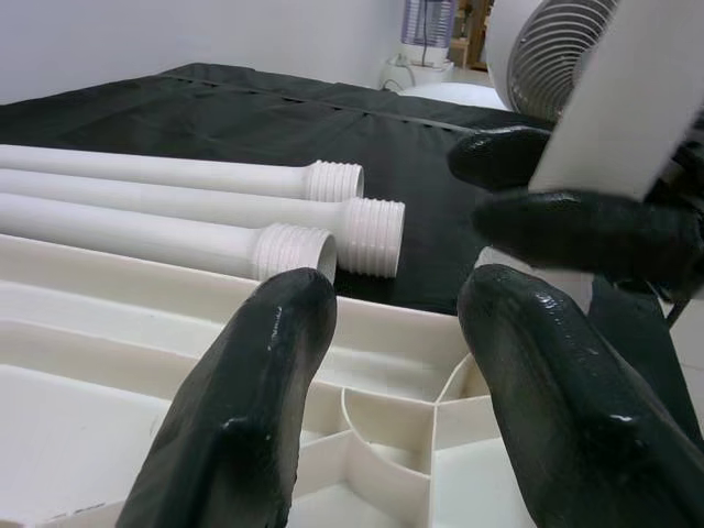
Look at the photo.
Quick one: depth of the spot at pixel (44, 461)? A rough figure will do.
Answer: 14 cm
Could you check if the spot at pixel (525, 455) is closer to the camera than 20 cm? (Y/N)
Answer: Y
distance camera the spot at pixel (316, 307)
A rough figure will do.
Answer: 9 cm
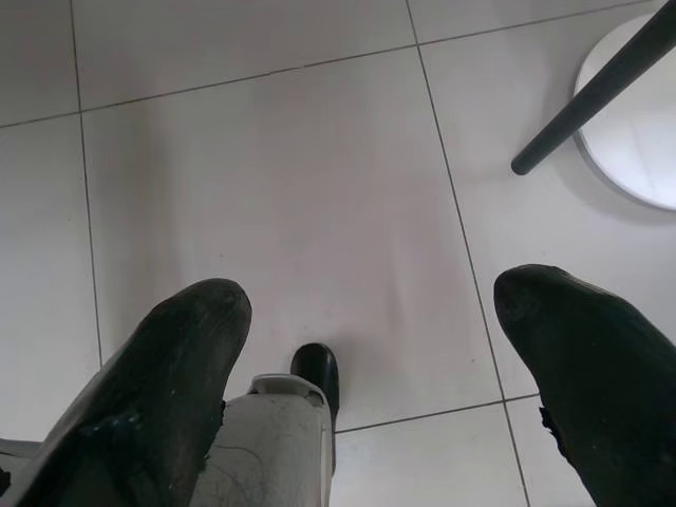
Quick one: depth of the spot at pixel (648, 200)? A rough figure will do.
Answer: 60 cm
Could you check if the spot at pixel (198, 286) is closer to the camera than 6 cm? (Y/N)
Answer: N
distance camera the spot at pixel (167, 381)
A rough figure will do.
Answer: 6 cm
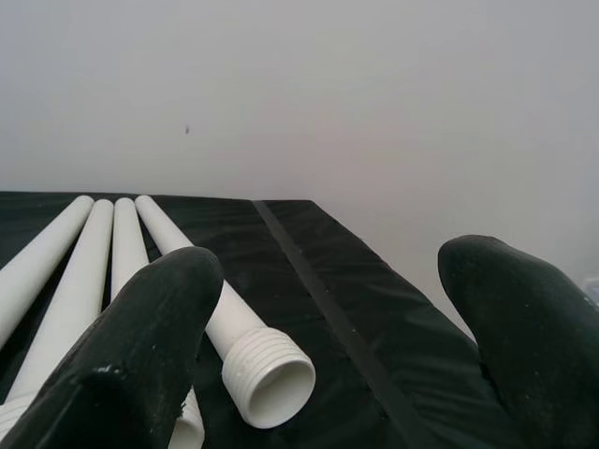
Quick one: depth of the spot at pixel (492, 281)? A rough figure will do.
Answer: 8 cm
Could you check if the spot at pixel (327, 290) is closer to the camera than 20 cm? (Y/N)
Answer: N
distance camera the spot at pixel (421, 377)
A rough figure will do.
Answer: 25 cm
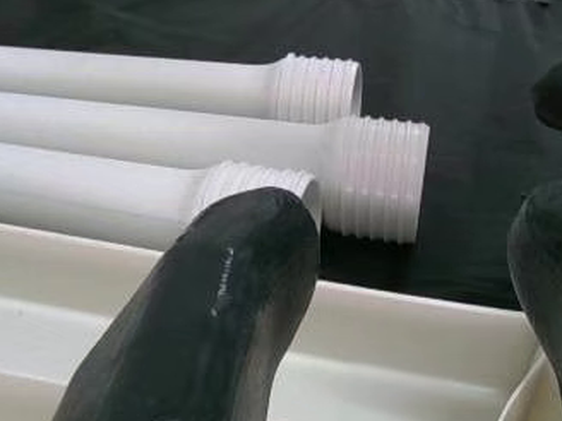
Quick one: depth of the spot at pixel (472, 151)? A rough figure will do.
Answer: 29 cm
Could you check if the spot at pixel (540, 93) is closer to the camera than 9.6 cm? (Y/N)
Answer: N
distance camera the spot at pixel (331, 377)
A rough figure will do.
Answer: 20 cm
